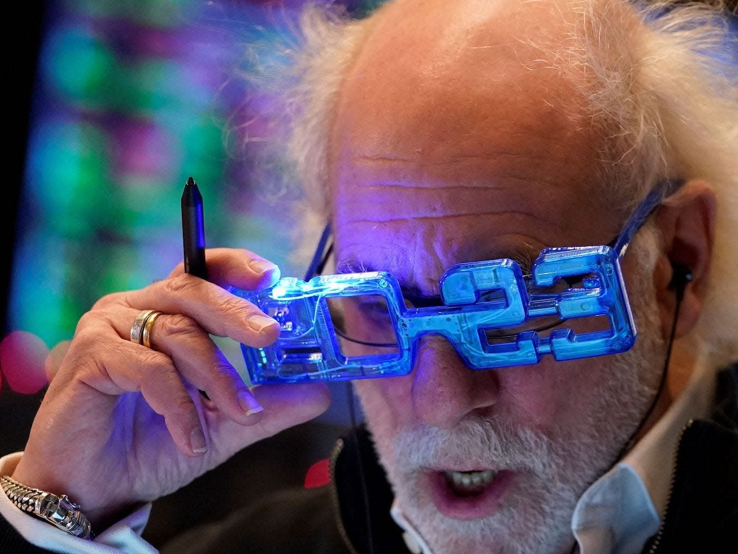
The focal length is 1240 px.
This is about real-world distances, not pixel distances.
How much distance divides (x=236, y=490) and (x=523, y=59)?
183 cm

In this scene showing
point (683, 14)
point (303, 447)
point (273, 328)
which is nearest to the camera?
point (273, 328)

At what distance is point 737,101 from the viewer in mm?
2136

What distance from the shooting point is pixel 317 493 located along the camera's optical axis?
2126 mm

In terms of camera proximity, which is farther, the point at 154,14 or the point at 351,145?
the point at 154,14

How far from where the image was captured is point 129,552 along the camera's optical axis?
65.8 inches

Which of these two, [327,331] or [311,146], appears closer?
[327,331]

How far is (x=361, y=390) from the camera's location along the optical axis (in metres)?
1.83

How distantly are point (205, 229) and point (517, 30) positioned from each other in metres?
1.98

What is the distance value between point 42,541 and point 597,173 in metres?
0.88

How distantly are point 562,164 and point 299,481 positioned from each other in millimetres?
1947

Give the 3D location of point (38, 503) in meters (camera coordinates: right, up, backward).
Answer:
(-0.43, -0.30, -1.65)

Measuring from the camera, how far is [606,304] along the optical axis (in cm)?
152

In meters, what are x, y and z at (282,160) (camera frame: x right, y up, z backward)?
(-0.17, 0.23, -2.39)

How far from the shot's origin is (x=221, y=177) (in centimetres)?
359

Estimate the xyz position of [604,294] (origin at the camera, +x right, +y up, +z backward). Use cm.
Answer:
(29, -2, -151)

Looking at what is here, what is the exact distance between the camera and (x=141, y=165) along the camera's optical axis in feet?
11.7

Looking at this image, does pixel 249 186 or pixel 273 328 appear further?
pixel 249 186

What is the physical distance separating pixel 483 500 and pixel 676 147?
25.0 inches

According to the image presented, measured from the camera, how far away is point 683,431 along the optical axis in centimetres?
166

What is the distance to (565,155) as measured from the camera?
1.66 metres

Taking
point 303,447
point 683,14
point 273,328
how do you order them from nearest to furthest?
point 273,328
point 683,14
point 303,447

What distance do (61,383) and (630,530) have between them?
0.80 metres
